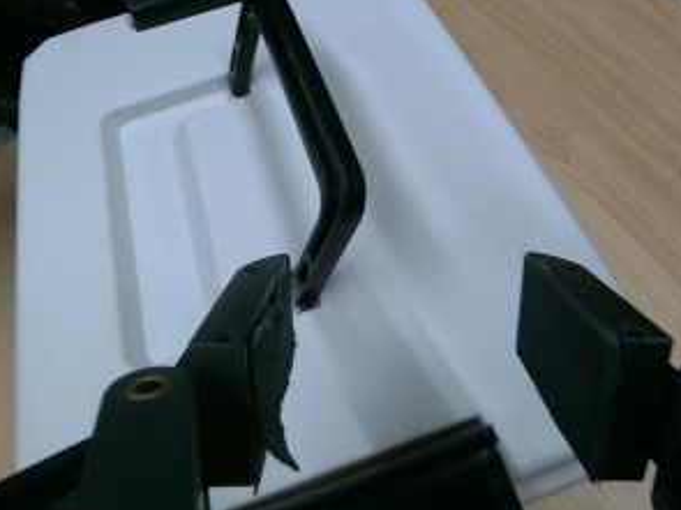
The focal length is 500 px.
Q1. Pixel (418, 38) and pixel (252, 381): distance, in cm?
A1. 16.8

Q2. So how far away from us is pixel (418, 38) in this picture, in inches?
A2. 7.7

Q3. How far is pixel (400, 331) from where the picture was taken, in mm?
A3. 140

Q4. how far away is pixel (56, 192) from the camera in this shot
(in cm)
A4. 18.4

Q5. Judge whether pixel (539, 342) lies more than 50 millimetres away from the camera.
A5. yes

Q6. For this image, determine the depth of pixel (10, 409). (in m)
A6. 0.304

